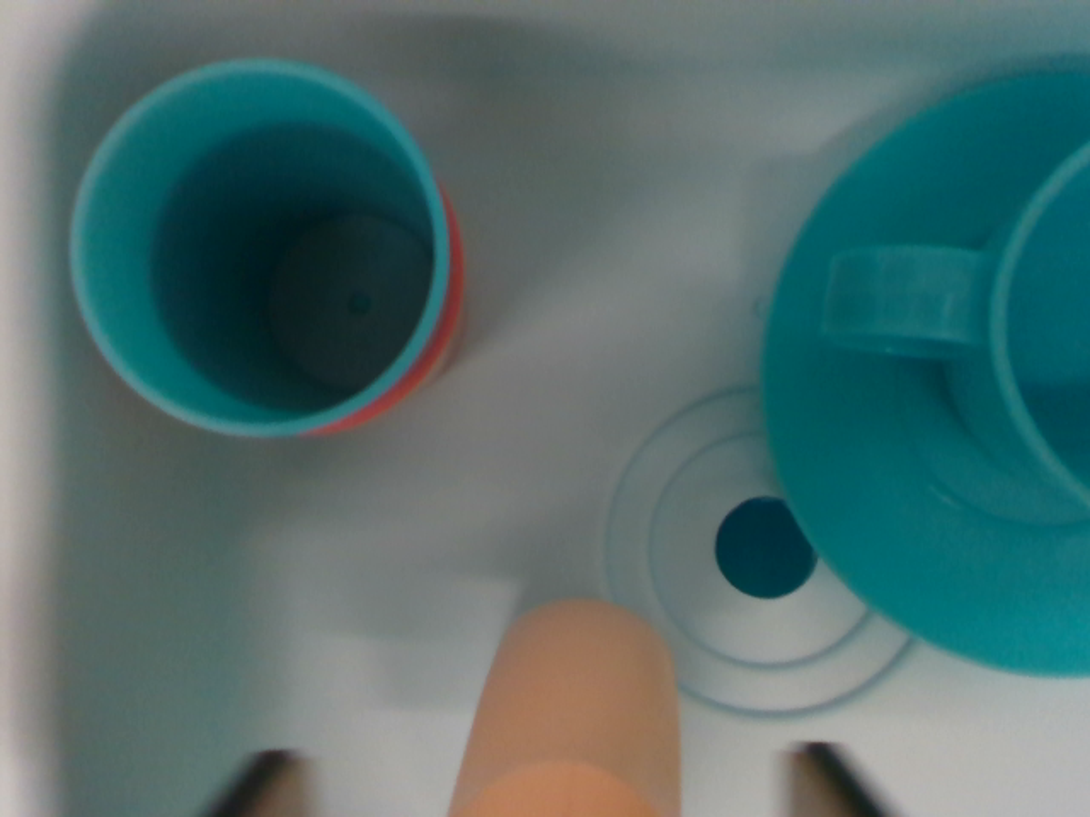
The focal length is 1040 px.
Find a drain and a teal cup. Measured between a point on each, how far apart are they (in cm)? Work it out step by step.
Drain: at (765, 547), depth ≈ 18.7 cm
Teal cup: at (264, 247), depth ≈ 15.9 cm
Gap across the image ≈ 9.6 cm
Depth gap = 18.7 − 15.9 = 2.8 cm
Straight-line distance = √(gap across the image² + depth gap²) = √(9.6² + 2.8²) = 10.0 cm
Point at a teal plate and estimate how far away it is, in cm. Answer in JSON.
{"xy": [852, 496], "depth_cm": 17.6}
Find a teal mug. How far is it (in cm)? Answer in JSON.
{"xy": [1039, 324], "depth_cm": 17.8}
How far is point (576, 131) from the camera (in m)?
0.181
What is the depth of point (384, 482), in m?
0.183
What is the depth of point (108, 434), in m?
0.136
